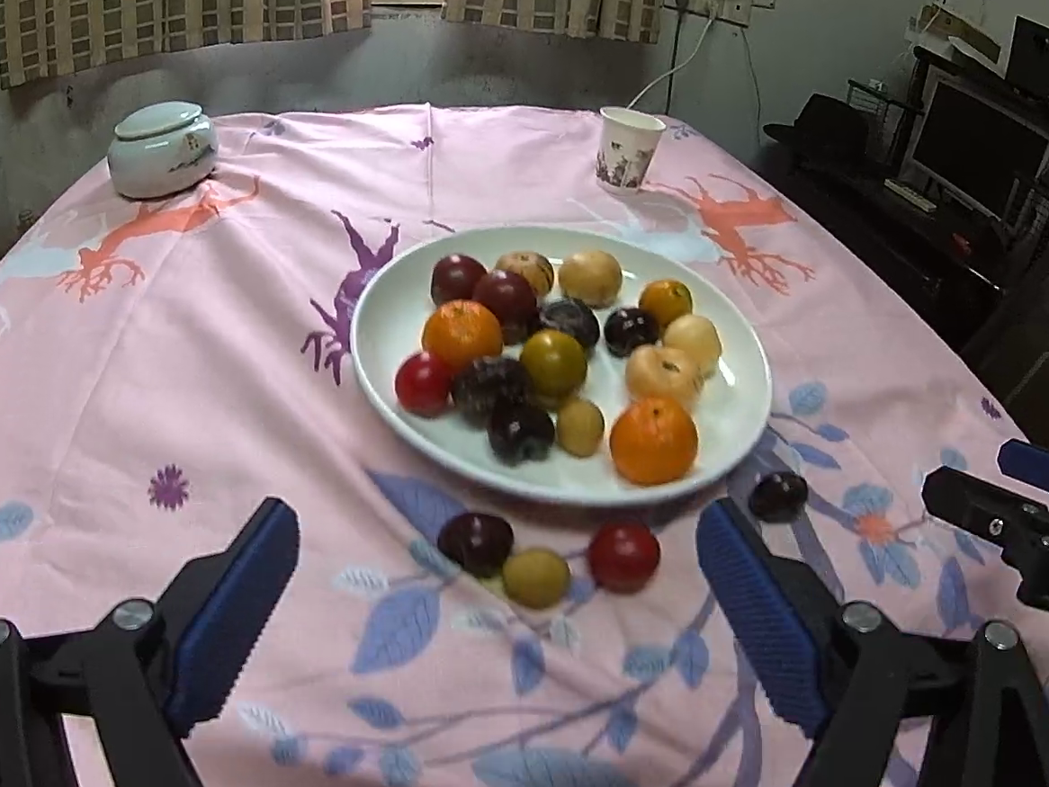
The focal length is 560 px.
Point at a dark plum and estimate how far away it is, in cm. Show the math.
Pixel: (476, 545)
Edge pixels: (447, 519), (506, 560)
Span in the image = sqrt((506 - 447)^2 + (560 - 519)^2) = 72 px
Actual span: about 3.1 cm
Depth = focal length * actual span / span in the image = 560 * 3.1 / 72 = 24.1 cm
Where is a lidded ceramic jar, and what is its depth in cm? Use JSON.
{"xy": [162, 151], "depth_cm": 48.9}
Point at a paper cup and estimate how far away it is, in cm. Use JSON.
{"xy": [629, 148], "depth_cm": 54.0}
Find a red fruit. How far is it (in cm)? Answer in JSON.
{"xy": [624, 555], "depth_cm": 22.2}
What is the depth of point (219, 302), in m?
0.374
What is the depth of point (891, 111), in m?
1.215
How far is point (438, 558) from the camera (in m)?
0.229
